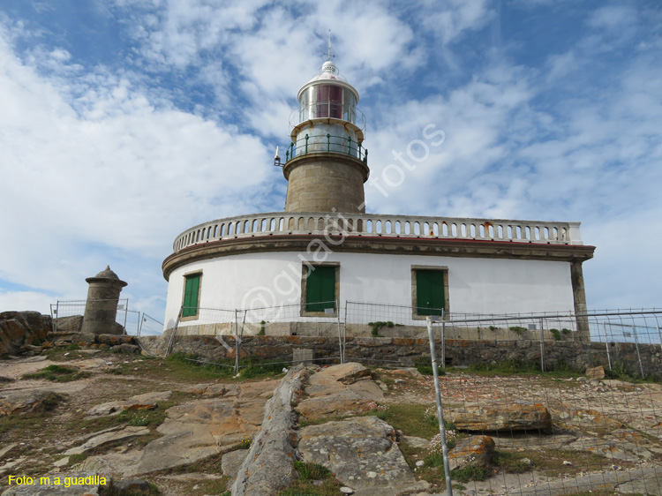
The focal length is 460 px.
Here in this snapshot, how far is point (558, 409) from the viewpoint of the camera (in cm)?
749

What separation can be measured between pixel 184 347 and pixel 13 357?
212 inches

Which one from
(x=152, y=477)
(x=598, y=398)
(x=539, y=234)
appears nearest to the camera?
(x=152, y=477)

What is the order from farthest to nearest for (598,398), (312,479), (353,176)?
(353,176)
(598,398)
(312,479)

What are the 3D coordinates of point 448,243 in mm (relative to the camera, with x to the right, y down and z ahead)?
(3598, -148, 13977)

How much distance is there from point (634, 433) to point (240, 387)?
7.56 meters

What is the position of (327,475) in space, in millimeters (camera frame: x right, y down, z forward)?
(-34, 2530, 5094)

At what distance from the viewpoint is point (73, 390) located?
33.3ft

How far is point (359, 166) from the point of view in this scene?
18562 mm

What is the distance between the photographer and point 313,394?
8180 millimetres

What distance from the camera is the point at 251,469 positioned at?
196 inches

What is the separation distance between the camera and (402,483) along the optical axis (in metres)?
4.95

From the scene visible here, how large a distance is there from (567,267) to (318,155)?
9.65 metres

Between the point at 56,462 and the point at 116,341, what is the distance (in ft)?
32.6

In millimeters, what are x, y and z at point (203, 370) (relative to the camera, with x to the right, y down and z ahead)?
(-3501, 3355, 12562)

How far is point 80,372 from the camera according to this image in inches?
468

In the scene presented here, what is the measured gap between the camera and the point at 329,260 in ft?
45.5

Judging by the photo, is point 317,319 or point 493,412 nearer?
point 493,412

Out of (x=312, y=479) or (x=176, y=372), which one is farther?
(x=176, y=372)

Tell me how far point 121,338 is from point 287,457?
40.6 feet

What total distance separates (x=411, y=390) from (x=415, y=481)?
468 cm

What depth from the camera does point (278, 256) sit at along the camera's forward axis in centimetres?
1392
